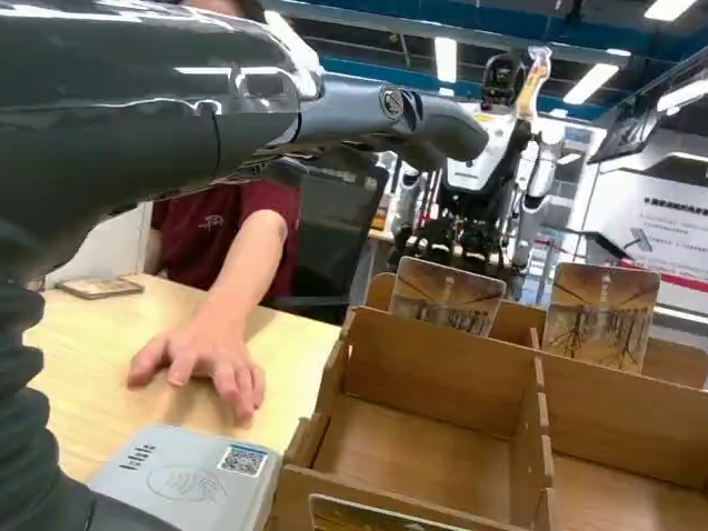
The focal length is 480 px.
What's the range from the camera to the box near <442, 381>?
10.3 inches
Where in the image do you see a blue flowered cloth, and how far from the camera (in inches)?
not found
